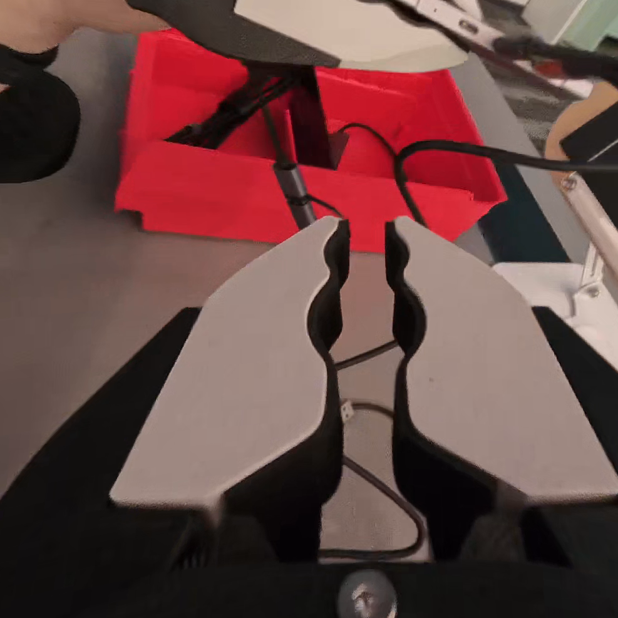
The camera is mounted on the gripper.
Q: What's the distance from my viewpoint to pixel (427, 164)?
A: It's roughly 50.1 cm from the lens.
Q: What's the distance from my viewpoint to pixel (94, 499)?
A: It's roughly 7.1 cm from the lens.
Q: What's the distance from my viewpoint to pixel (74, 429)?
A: It's roughly 8.0 cm from the lens.
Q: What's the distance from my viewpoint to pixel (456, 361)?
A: It's roughly 8.3 cm from the lens.
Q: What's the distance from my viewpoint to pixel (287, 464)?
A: It's roughly 7.2 cm from the lens.
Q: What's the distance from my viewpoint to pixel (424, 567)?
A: It's roughly 5.6 cm from the lens.
